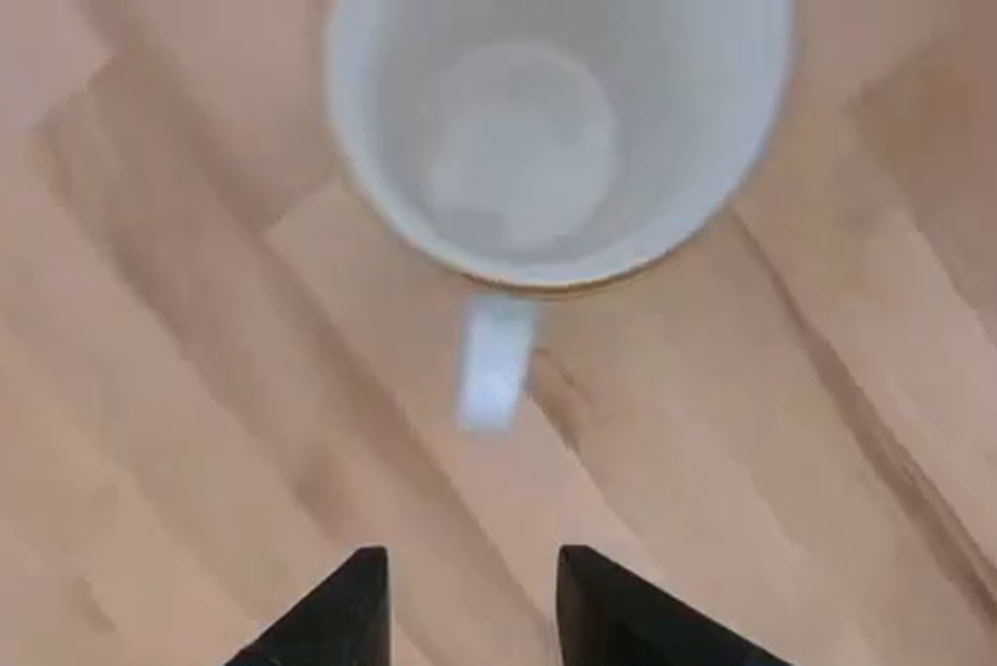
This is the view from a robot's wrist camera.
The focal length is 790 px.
Left or right: where is the mug relative to the jaws?
Answer: Right.
How far ahead, along the approach direction, is the mug from the gripper fingers?
Answer: 19.3 cm.
